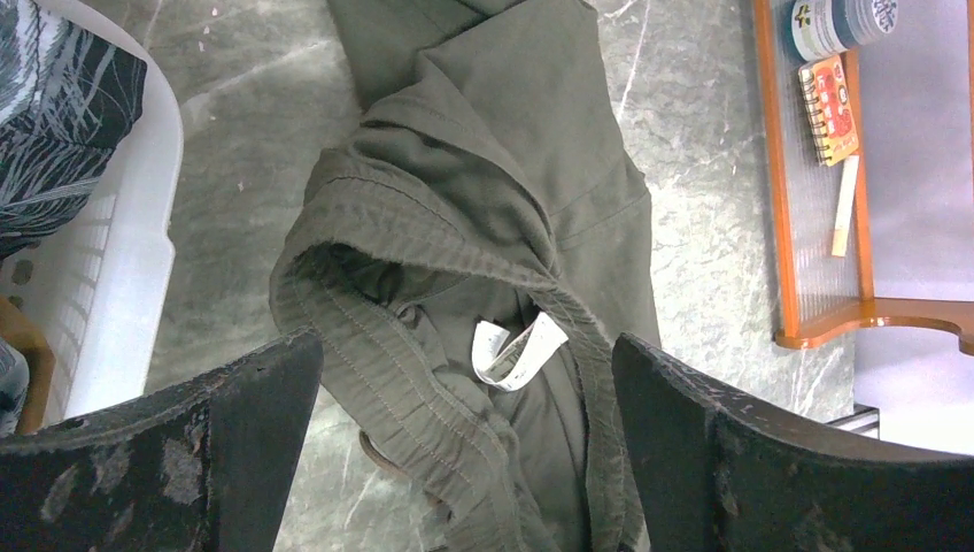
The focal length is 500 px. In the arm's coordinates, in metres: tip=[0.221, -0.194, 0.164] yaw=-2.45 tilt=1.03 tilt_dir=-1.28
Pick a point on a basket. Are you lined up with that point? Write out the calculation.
Basket: at (116, 289)
Going straight down, the gripper lands at: (344, 316)
Gap right in the image ≈ -0.089 m
Gap up in the image ≈ 0.013 m
Image right, in the arm's axes = (cos(yaw), sin(yaw)) = (cos(-2.45), sin(-2.45)) = (-0.770, -0.638)
Image up, in the arm's axes = (-sin(yaw), cos(yaw)) = (0.638, -0.770)
Move = gap right × image right + gap up × image up = -0.089 × (-0.770, -0.638) + 0.013 × (0.638, -0.770) = (0.077, 0.047) m
New position = tip + move = (0.221, -0.194) + (0.077, 0.047) = (0.298, -0.147) m
Length of the move = √(0.077² + 0.047²) = 0.090 m
Lined up (within 0.02 m)? 0.090 ≥ 0.02, so no
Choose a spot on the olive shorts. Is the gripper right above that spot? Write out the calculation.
Olive shorts: at (482, 230)
Going straight down, the gripper lands at: (344, 316)
Gap right in the image ≈ 0.079 m
Gap up in the image ≈ 0.049 m
Image right, in the arm's axes = (cos(yaw), sin(yaw)) = (cos(-2.45), sin(-2.45)) = (-0.770, -0.638)
Image up, in the arm's axes = (-sin(yaw), cos(yaw)) = (0.638, -0.770)
Move = gap right × image right + gap up × image up = 0.079 × (-0.770, -0.638) + 0.049 × (0.638, -0.770) = (-0.030, -0.088) m
New position = tip + move = (0.221, -0.194) + (-0.030, -0.088) = (0.191, -0.282) m
Length of the move = √((-0.030)² + (-0.088)²) = 0.093 m
Lined up (within 0.02 m)? 0.093 ≥ 0.02, so no
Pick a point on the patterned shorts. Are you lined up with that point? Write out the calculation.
Patterned shorts: at (59, 115)
Going straight down, the gripper lands at: (344, 316)
Gap right in the image ≈ -0.100 m
Gap up in the image ≈ 0.057 m
Image right, in the arm's axes = (cos(yaw), sin(yaw)) = (cos(-2.45), sin(-2.45)) = (-0.770, -0.638)
Image up, in the arm's axes = (-sin(yaw), cos(yaw)) = (0.638, -0.770)
Move = gap right × image right + gap up × image up = -0.100 × (-0.770, -0.638) + 0.057 × (0.638, -0.770) = (0.113, 0.020) m
New position = tip + move = (0.221, -0.194) + (0.113, 0.020) = (0.334, -0.174) m
Length of the move = √(0.113² + 0.020²) = 0.115 m
Lined up (within 0.02 m)? 0.115 ≥ 0.02, so no
